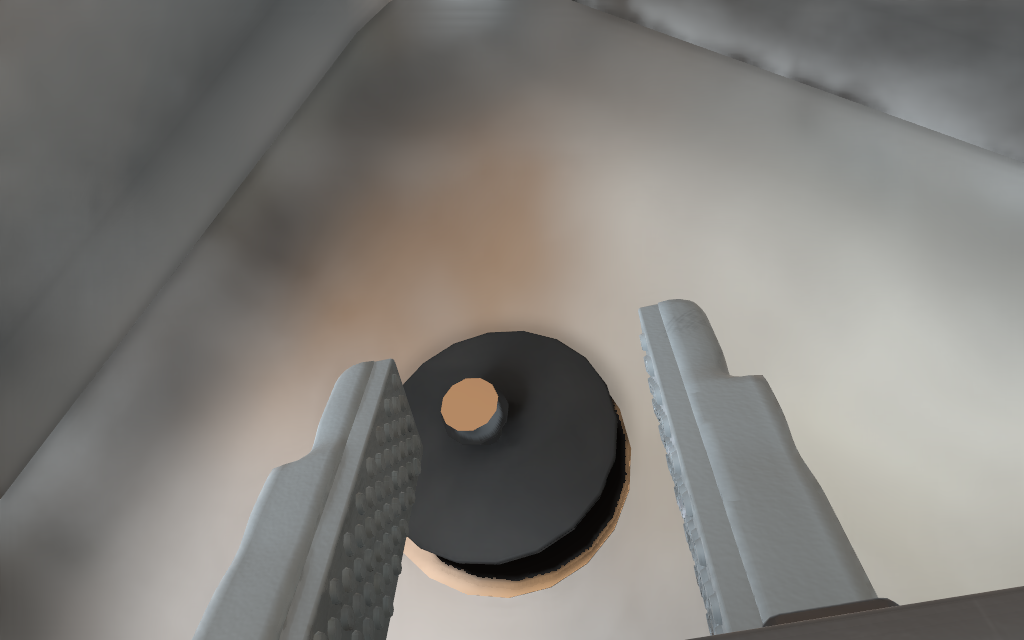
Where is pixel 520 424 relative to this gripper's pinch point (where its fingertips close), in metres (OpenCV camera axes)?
(0.000, 0.022, 0.119)

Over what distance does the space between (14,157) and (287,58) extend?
0.364 ft

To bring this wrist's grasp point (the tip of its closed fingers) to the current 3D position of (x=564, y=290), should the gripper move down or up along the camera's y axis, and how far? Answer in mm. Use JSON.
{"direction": "up", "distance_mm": 21}

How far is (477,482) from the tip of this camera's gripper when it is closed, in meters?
0.119

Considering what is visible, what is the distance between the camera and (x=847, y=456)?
0.871ft

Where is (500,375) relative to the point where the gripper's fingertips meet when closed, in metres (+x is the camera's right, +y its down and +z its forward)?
(-0.006, 0.007, 0.131)

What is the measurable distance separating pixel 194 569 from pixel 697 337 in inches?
8.86

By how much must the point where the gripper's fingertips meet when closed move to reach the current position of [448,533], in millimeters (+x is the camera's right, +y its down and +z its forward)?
(-22, 54, 109)

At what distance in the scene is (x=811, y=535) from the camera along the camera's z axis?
0.087 m

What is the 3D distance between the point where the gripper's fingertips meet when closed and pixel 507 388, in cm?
12.8

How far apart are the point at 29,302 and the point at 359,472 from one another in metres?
0.235

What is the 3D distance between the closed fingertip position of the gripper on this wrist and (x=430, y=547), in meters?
0.127

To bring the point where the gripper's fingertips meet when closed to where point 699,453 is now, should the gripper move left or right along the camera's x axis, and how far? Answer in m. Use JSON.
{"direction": "right", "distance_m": 0.020}

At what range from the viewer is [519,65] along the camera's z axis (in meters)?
0.344

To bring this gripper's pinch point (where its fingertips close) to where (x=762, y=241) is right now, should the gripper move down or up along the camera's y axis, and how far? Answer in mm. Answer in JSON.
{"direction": "up", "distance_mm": 38}

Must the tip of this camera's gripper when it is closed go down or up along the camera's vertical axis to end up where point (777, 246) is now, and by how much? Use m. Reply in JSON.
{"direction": "up", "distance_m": 0.036}

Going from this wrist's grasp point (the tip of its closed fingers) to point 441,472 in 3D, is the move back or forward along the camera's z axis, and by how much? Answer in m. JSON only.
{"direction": "forward", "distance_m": 0.117}

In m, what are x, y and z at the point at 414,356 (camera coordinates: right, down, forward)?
(-0.035, 0.013, 0.306)

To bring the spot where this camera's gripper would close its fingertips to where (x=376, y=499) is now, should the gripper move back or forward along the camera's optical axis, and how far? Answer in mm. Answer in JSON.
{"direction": "back", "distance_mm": 30}

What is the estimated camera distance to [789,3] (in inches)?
11.80
